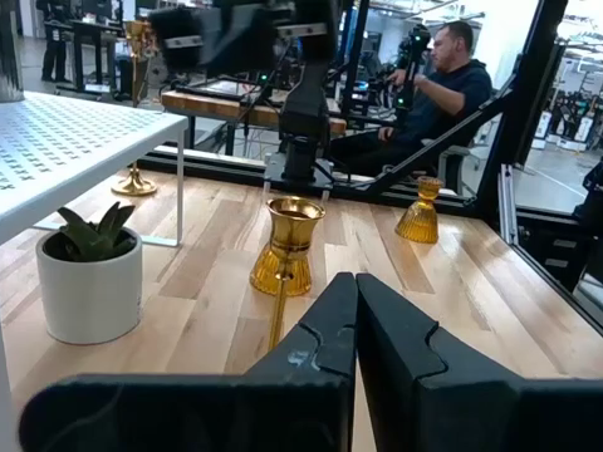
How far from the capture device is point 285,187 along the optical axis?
74.2 centimetres

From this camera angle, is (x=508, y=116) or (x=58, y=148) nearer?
(x=58, y=148)

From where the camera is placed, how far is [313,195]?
0.75 metres

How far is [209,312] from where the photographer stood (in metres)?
0.39

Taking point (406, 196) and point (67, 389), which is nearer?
point (67, 389)

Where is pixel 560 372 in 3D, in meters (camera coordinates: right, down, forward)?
(0.255, 0.144, 0.383)

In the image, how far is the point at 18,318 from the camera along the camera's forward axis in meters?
0.35

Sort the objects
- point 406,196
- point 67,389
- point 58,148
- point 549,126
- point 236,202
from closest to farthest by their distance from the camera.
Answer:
point 67,389 → point 58,148 → point 236,202 → point 406,196 → point 549,126

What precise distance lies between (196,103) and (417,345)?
1.50 metres

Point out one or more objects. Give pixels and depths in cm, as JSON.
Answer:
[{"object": "potted plant", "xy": [92, 276], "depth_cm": 31.5}]

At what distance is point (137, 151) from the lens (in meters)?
0.32

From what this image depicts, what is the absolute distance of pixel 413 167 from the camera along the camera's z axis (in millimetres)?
759

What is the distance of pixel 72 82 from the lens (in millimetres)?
3377

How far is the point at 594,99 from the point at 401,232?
3.31 m

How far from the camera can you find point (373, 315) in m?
0.08

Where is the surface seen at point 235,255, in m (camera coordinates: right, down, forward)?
(-0.080, 0.036, 0.505)

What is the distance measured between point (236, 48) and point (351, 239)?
324 mm

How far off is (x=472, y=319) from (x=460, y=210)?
380mm
